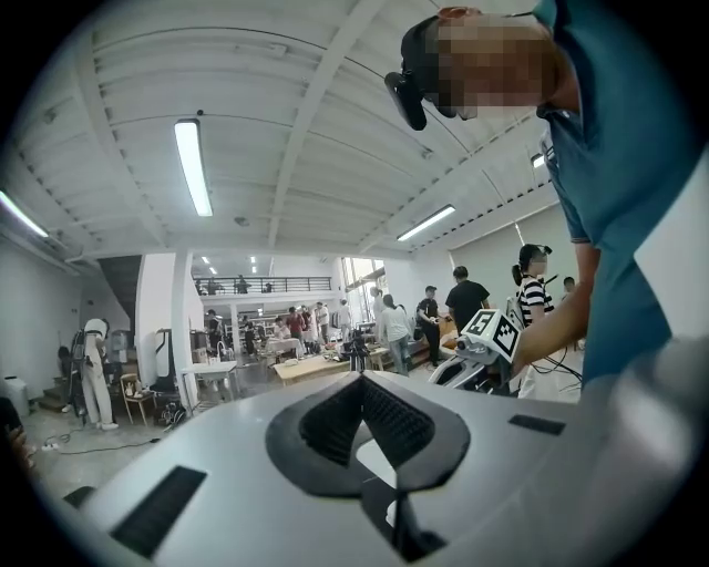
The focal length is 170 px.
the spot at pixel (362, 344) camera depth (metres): 2.11
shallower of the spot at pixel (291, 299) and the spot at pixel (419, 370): spot at pixel (419, 370)
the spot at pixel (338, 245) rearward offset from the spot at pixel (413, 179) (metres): 1.57
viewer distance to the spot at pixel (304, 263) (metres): 5.20
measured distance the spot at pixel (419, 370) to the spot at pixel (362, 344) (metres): 1.91
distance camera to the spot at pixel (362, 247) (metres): 3.68
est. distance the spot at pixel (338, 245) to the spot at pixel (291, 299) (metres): 2.48
